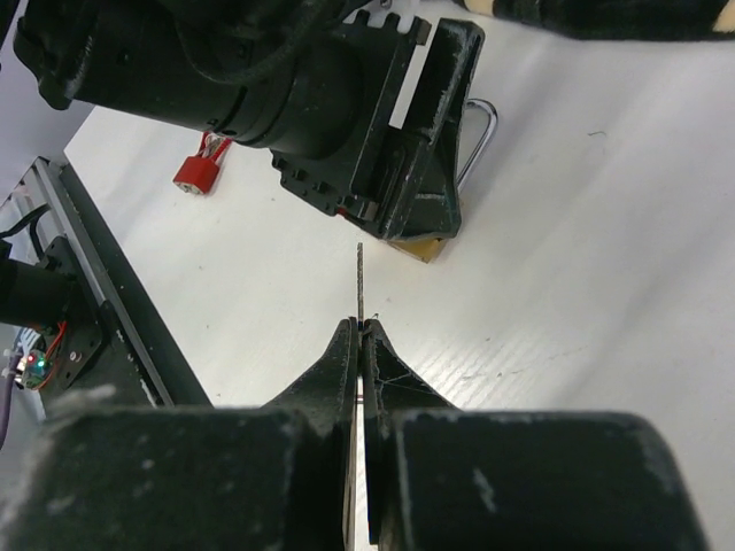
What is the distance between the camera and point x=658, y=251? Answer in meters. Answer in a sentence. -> From where the picture was taken, point x=658, y=251 is about 0.227 m away.
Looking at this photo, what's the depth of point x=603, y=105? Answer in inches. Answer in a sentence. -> Point x=603, y=105 is at a depth of 10.4 in.
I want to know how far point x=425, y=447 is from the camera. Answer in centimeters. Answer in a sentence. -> Point x=425, y=447 sits 3.3 cm from the camera.
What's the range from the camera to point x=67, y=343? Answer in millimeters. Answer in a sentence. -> The distance between the lens and point x=67, y=343 is 447 mm.
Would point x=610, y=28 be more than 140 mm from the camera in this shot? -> yes
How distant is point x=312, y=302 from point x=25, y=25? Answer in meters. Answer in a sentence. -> The distance separating point x=25, y=25 and point x=312, y=302 is roughly 0.220 m.
